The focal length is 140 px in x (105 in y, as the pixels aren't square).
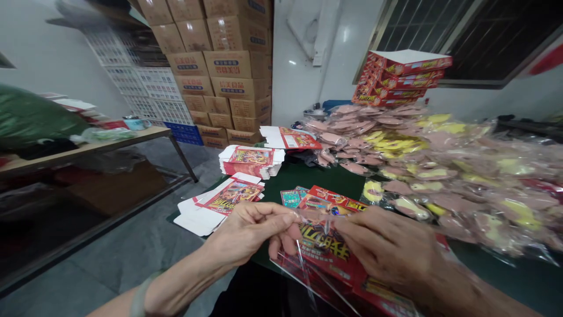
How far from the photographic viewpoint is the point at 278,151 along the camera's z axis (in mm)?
557

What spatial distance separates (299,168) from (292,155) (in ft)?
0.349

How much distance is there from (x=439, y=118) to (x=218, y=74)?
1732 millimetres

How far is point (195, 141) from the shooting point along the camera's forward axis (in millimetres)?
2442

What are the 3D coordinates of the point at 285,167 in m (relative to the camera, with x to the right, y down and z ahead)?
(0.037, 0.051, 0.617)

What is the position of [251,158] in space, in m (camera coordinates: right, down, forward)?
(-0.093, -0.004, 0.502)

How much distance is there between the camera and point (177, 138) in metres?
2.692

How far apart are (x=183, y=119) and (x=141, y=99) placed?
0.786 meters

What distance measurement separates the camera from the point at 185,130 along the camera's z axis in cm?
235.2

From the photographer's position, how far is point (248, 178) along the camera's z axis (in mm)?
489

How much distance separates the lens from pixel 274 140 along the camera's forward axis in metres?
0.665

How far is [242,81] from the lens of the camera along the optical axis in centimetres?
137.0

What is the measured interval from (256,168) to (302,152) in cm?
29.2

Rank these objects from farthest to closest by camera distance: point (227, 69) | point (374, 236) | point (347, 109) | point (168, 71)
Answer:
1. point (168, 71)
2. point (227, 69)
3. point (347, 109)
4. point (374, 236)

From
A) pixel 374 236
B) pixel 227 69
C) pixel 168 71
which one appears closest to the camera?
pixel 374 236

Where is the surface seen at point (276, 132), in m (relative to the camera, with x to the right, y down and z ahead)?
(-0.007, -0.199, 0.781)

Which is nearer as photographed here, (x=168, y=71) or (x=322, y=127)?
(x=322, y=127)

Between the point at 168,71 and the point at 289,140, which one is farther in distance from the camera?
the point at 168,71

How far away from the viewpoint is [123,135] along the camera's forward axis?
81.1cm

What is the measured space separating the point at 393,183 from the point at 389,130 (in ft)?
1.110

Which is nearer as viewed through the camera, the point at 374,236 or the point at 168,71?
the point at 374,236

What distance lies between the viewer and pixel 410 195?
45.2cm

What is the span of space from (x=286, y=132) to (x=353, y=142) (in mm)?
352
